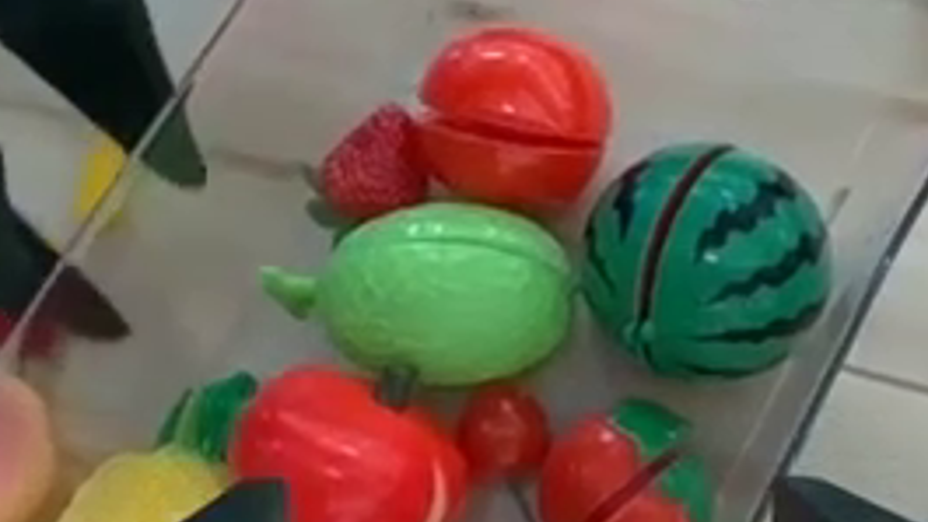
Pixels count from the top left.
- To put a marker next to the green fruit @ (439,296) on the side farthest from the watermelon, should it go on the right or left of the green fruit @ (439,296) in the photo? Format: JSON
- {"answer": "left"}
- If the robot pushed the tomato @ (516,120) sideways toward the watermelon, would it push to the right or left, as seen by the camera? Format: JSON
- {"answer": "right"}
